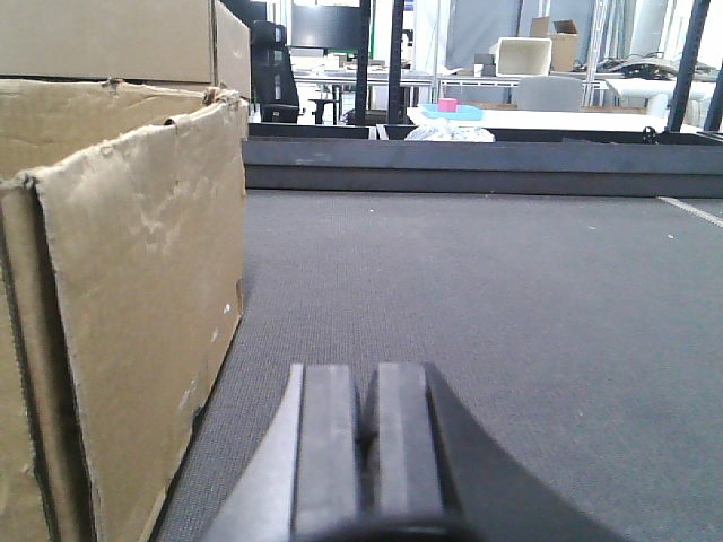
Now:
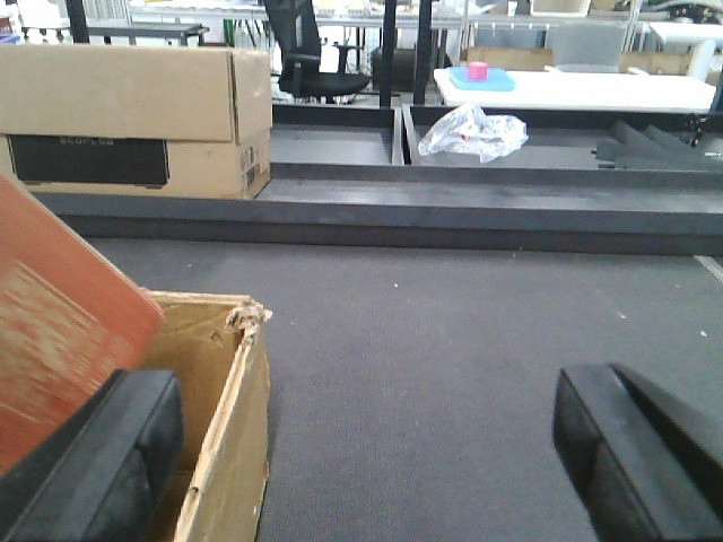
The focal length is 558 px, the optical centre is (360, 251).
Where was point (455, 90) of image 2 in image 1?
[427, 120]
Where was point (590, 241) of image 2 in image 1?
[558, 182]
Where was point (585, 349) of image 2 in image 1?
[558, 245]
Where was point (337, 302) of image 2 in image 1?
[313, 220]
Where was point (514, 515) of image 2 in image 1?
[492, 336]
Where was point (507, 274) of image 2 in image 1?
[480, 206]
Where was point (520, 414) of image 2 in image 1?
[495, 281]
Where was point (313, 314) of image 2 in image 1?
[289, 226]
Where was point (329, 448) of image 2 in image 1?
[305, 300]
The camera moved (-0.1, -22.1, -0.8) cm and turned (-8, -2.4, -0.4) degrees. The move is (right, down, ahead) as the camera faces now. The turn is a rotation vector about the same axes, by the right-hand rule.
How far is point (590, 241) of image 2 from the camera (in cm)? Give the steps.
In image 1: (558, 182)
Lens distortion: small
With the camera's turn undone = (558, 182) rotated by (8, 2.4, 0.4) degrees = (591, 101)
Disparity in y = 101 - 241 = -140 px
Pixels from centre = 101 - 251 = -150 px
Depth = (focal length * move down - pixels from centre * move ahead) / disparity = (558 * (-22.1) - (-150) * (-0.8)) / (-140) = (-12331.8 - 120) / (-140) = -12451.8 / (-140) = 88.9 cm
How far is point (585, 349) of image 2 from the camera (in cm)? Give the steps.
In image 1: (558, 245)
Lens distortion: small
With the camera's turn undone = (558, 245) rotated by (8, 2.4, 0.4) degrees = (587, 167)
Disparity in y = 167 - 349 = -182 px
Pixels from centre = 167 - 251 = -84 px
Depth = (focal length * move down - pixels from centre * move ahead) / disparity = (558 * (-22.1) - (-84) * (-0.8)) / (-182) = (-12331.8 - 67.2) / (-182) = -12399 / (-182) = 68.1 cm
